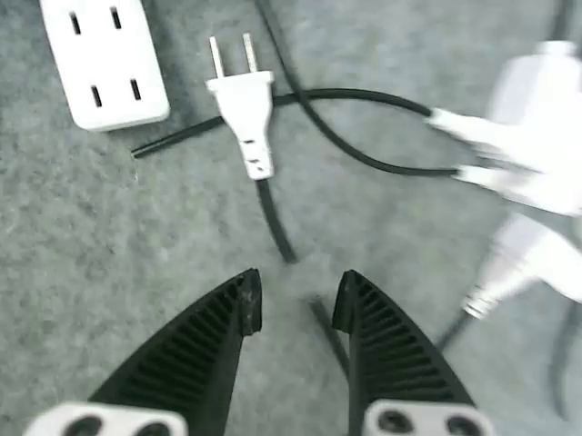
Between point (500, 197) and point (414, 365), the object deeper in the scene is point (500, 197).
The real-world distance between point (333, 113) and point (294, 159) is approximately 26 millimeters.
Relative to the camera, point (197, 238) sits at a depth of 177 millimeters.
The distance separating point (36, 248) and point (197, 238) is roughly 61 millimeters.
Point (333, 113) appears at a camera distance of 179 millimeters.
The distance from point (414, 365) to point (89, 92) is 122 millimeters.
